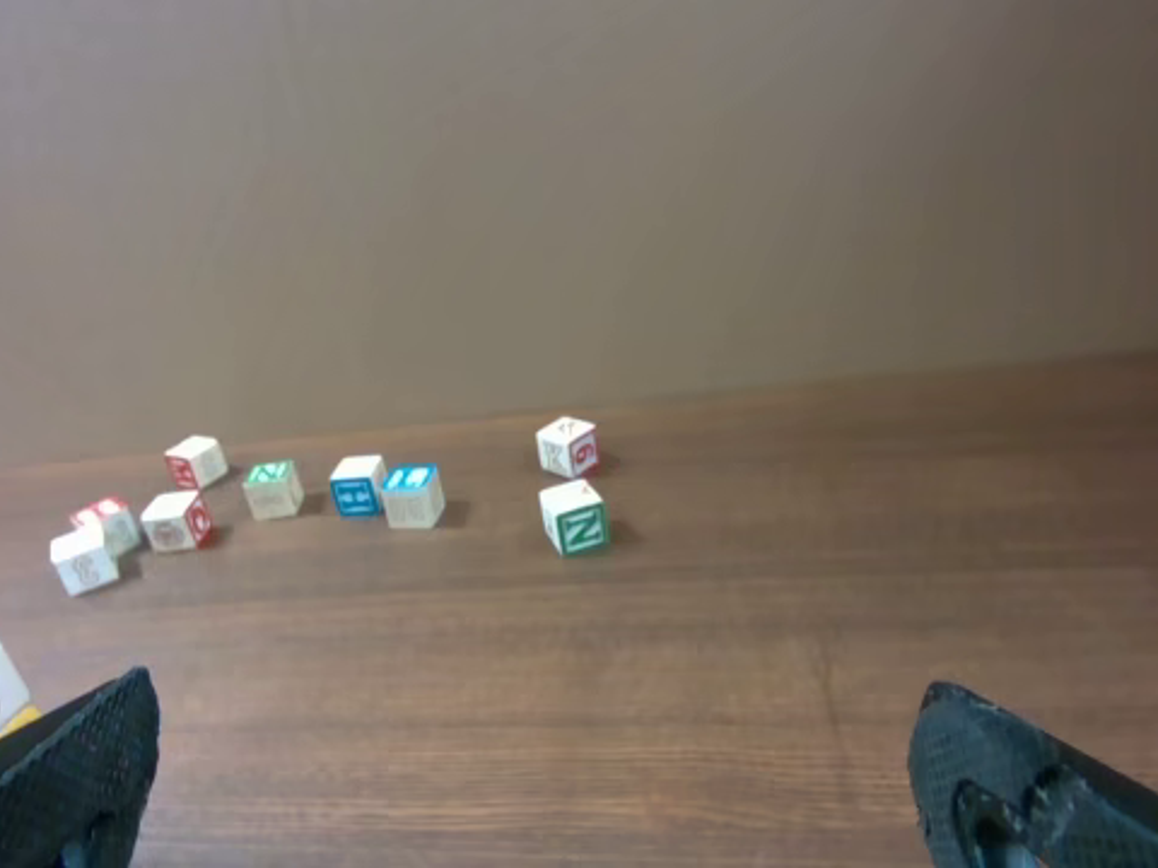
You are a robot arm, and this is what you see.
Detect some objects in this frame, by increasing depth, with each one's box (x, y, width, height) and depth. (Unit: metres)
white letter block: [540, 480, 70, 77], 0.448 m
white letter block: [51, 523, 67, 73], 0.491 m
white letter block: [384, 463, 62, 65], 0.497 m
white letter block: [142, 492, 70, 60], 0.516 m
white letter block: [536, 417, 62, 63], 0.524 m
white letter block: [331, 456, 55, 62], 0.525 m
white letter block: [70, 497, 72, 62], 0.529 m
white letter block: [244, 461, 60, 60], 0.541 m
white letter block: [166, 436, 61, 53], 0.605 m

